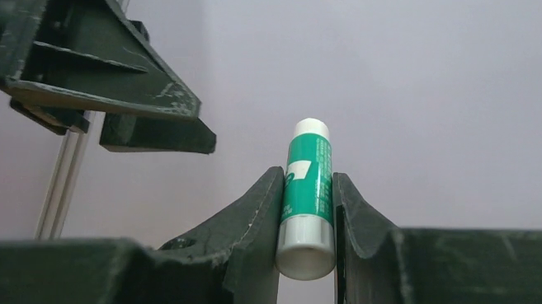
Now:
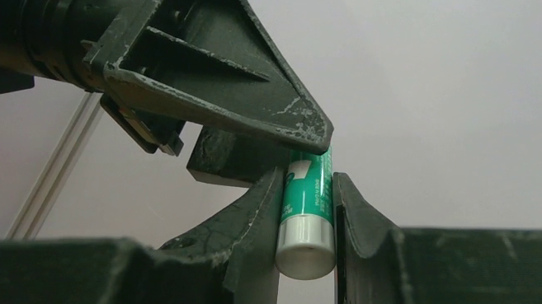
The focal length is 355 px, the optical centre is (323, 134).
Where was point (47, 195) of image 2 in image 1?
[62, 195]
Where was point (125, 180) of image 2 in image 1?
[126, 172]
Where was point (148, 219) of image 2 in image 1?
[152, 206]
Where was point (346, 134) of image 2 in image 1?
[317, 102]
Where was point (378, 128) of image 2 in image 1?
[347, 93]
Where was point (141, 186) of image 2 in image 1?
[141, 176]
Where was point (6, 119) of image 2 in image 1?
[5, 131]
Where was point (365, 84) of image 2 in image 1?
[330, 49]
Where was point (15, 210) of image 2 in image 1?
[36, 212]
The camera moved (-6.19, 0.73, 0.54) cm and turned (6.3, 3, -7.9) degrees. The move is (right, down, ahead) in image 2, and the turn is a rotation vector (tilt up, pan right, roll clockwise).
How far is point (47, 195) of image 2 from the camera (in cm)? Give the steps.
Same point in image 1: (62, 195)
Lens distortion: small
Corrected for the turn = (62, 195) rotated by (-6.3, -3, 7.9) degrees = (17, 199)
Shift in x = 17 - 47 = -30 px
Pixels from centre = 17 - 323 = -306 px
Depth = (focal length · move right - pixels from centre · move ahead) / shift = (355 · (-6.19) - (-306) · 0.54) / (-30) = (-2197.45 - (-165.24)) / (-30) = -2032.21 / (-30) = 67.7 cm
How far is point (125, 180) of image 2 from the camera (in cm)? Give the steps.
Same point in image 1: (126, 172)
Lens distortion: small
Corrected for the turn = (126, 172) rotated by (-6.3, -3, 7.9) degrees = (92, 184)
Shift in x = 92 - 125 = -33 px
Pixels from centre = 92 - 323 = -231 px
Depth = (focal length · move right - pixels from centre · move ahead) / shift = (355 · (-6.19) - (-231) · 0.54) / (-33) = (-2197.45 - (-124.74)) / (-33) = -2072.71 / (-33) = 62.8 cm
